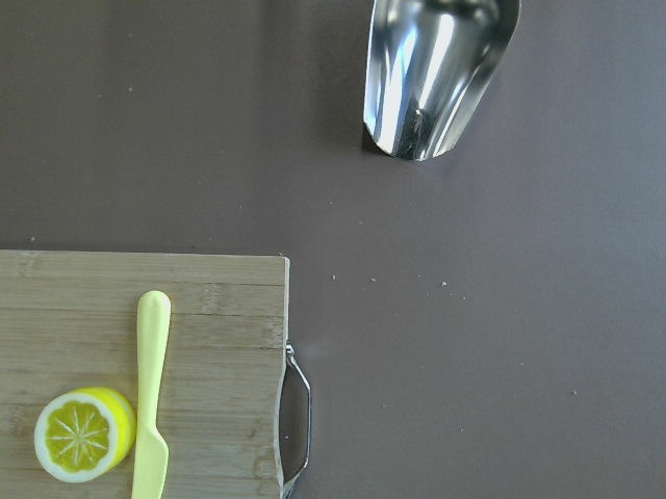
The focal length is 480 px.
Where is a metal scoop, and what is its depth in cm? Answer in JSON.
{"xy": [436, 72], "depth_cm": 33.8}
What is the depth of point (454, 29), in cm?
33.8
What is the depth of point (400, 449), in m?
0.349
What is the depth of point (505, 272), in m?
0.353
